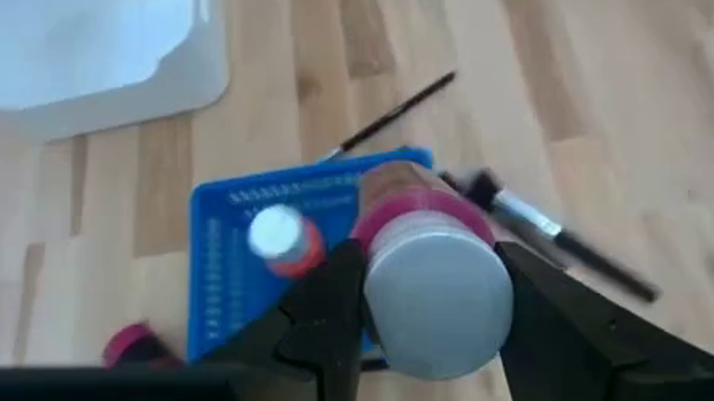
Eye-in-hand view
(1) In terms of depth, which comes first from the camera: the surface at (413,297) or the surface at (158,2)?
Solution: the surface at (413,297)
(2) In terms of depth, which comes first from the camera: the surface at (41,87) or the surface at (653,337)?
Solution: the surface at (653,337)
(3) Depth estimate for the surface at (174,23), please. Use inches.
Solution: roughly 18.1 inches
